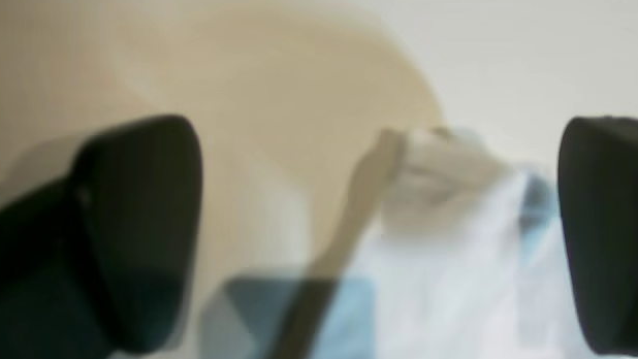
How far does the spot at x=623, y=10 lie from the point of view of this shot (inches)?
~5.5 inches
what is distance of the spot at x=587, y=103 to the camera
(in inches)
~5.4 inches
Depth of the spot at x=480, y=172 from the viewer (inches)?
~5.2 inches
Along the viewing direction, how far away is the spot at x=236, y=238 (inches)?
~5.1 inches
